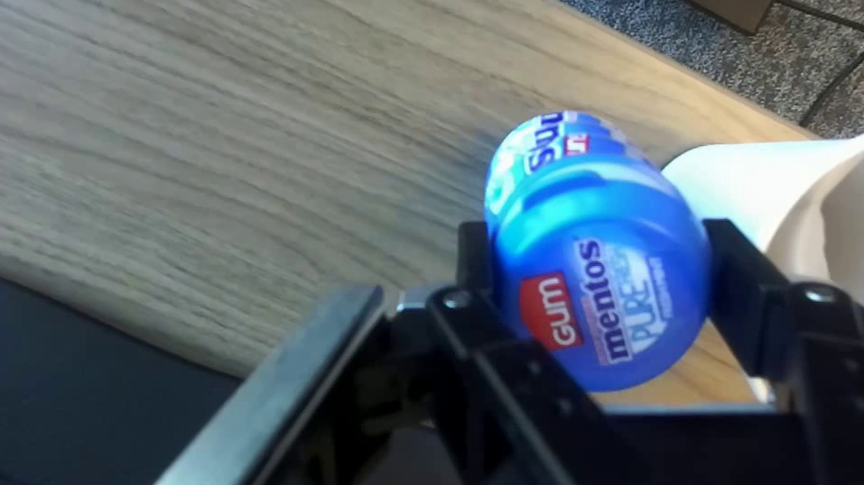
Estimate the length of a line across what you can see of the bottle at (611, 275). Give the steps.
True size ≈ 7.2 cm
Endpoints: (494, 158), (685, 350)
Apparent size = √((685 − 494)² + (350 − 158)²) = 271 px
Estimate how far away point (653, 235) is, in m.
0.142
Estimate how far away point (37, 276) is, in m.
0.266
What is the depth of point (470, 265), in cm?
14.2
